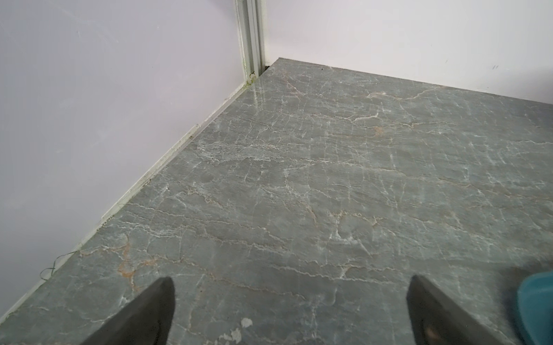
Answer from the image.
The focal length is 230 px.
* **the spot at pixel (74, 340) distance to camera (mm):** 173
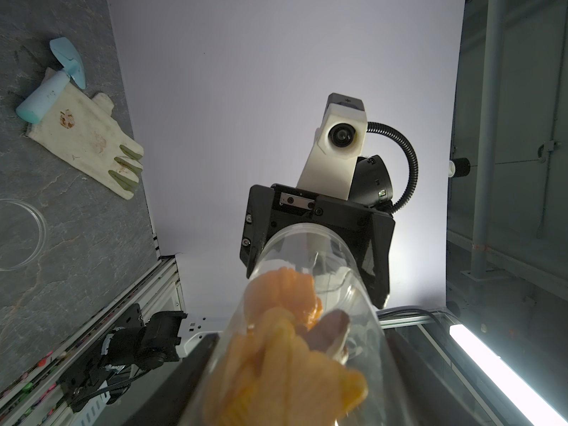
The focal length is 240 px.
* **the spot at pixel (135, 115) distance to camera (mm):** 680
